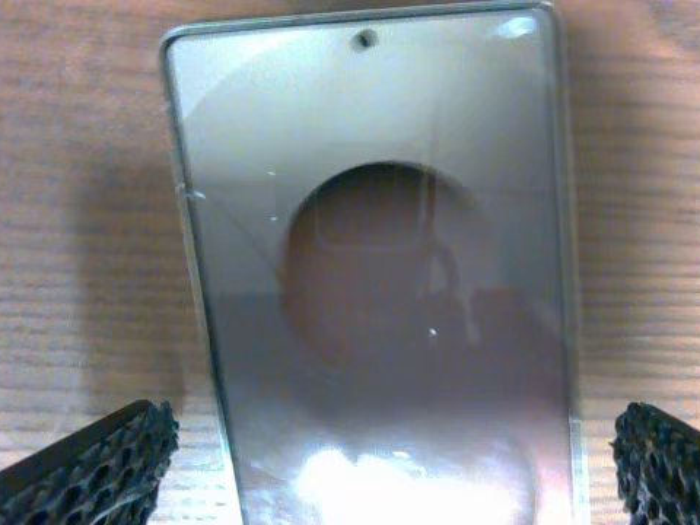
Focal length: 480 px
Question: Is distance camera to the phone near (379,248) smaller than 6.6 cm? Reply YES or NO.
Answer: NO.

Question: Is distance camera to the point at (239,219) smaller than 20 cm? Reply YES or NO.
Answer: YES.

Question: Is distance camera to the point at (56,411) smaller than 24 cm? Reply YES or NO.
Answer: YES.

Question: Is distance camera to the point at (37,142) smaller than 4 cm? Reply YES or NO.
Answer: NO.

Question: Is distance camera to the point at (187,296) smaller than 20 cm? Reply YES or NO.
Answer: YES.

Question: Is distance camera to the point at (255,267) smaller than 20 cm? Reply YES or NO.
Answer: YES.

